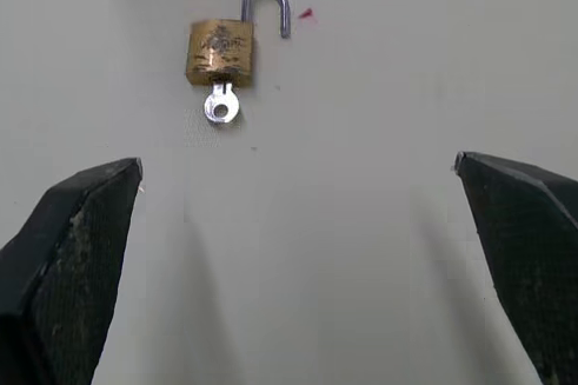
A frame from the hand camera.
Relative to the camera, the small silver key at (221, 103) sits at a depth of 6.5 in.
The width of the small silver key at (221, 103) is 0.5 in.
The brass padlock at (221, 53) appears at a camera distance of 6.4 in.
